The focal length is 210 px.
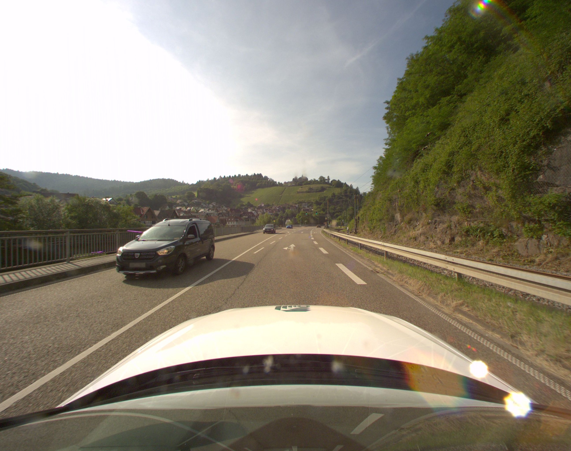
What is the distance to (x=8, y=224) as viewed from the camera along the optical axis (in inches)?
963

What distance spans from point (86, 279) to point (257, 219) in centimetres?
6084

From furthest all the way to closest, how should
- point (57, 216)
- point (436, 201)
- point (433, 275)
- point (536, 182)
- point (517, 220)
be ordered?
point (57, 216)
point (436, 201)
point (517, 220)
point (536, 182)
point (433, 275)

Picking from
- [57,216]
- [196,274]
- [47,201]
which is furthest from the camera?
[57,216]

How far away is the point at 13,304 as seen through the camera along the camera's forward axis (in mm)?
4263

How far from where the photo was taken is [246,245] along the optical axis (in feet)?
53.5

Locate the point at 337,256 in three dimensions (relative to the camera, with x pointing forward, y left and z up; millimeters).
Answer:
(10413, -2326, -1554)

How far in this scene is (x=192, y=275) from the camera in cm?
657

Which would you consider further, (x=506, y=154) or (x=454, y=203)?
(x=454, y=203)

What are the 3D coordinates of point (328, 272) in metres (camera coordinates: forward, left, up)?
(7.06, -1.29, -1.56)

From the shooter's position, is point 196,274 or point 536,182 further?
point 536,182

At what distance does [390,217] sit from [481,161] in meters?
12.5

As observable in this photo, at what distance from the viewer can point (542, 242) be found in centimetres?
933

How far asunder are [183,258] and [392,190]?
2364 cm

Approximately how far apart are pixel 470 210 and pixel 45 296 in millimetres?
19049

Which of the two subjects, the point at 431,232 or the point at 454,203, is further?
the point at 431,232

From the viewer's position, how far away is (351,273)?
22.3ft

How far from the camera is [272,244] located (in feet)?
57.9

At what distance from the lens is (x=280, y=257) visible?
10.3 m

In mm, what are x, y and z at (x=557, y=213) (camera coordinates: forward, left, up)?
(8757, -10978, 429)

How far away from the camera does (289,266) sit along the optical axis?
25.9ft

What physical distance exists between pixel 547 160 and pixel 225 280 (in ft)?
45.5

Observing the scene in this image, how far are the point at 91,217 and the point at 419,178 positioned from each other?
64.5m
